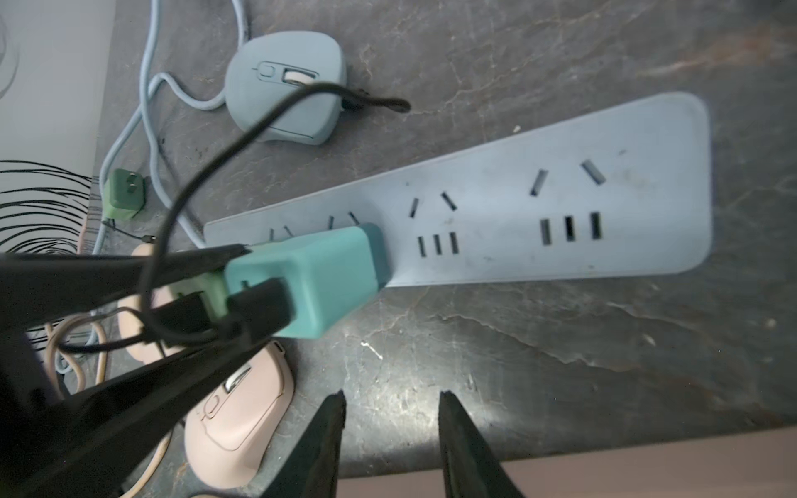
Since the pink mouse won't move, the strip must go to the left in the image to meet it.
the loose green plug is the destination; in depth from the camera, the strip goes farther
In this picture, the strip is positioned, with respect to the loose green plug, to the right.
Camera depth of the loose green plug relative to the pink mouse: farther.
The vertical direction in the picture that takes the loose green plug to the pink mouse is down.
